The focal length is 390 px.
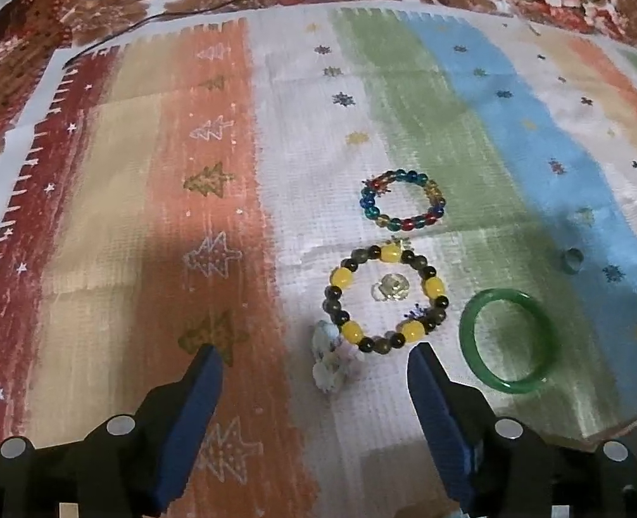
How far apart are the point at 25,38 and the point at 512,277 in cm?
83.2

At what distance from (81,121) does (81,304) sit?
0.783 ft

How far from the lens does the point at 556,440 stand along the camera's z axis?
19.7 cm

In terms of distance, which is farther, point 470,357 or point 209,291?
point 209,291

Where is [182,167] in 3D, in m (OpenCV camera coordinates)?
(-0.117, -0.079, 0.314)

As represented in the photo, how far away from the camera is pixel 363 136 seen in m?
0.338

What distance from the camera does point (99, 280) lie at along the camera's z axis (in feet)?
0.828

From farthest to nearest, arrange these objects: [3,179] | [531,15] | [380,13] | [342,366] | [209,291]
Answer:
[531,15] → [380,13] → [3,179] → [209,291] → [342,366]

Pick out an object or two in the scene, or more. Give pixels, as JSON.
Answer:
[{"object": "yellow-and-dark bead bracelet", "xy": [385, 298]}, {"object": "green bangle", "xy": [510, 340]}, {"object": "small ring", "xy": [573, 259]}, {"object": "multicoloured bead bracelet", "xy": [403, 201]}]

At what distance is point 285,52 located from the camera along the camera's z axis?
419mm

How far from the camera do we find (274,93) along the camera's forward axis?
0.371 metres

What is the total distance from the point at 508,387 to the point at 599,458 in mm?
172

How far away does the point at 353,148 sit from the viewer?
0.329 metres

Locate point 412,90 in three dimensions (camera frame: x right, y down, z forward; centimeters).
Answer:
(10.1, -18.0, 38.3)

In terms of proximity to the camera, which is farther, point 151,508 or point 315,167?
point 315,167

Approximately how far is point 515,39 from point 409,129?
348 millimetres

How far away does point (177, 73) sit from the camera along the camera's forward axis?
0.398 m

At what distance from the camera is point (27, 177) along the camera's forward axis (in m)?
0.312
